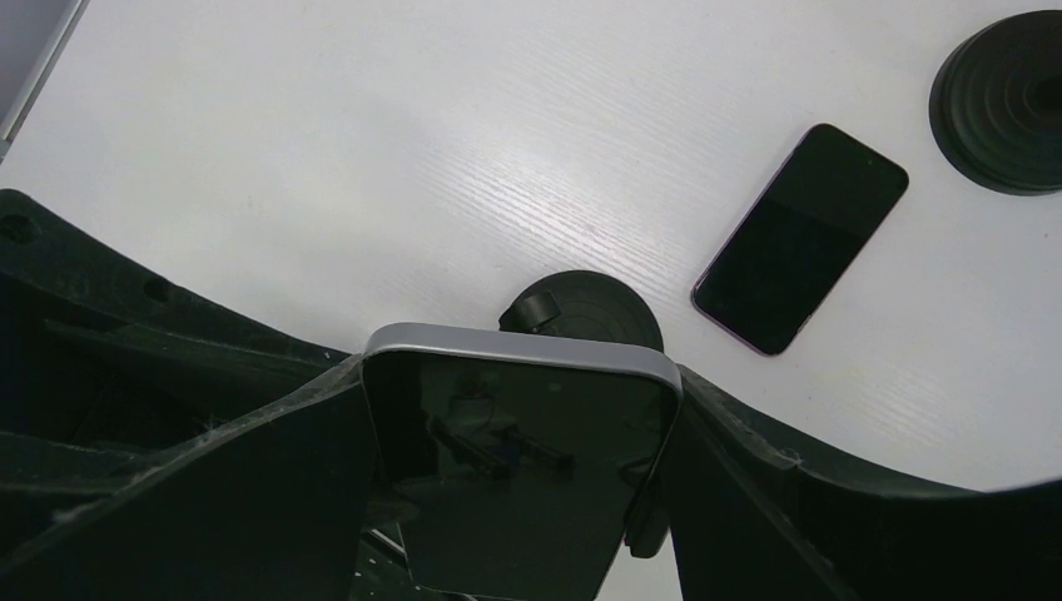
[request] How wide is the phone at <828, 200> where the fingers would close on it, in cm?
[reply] 7.0 centimetres
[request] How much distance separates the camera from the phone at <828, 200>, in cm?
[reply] 34.6 centimetres
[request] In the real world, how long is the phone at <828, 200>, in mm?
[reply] 147 millimetres
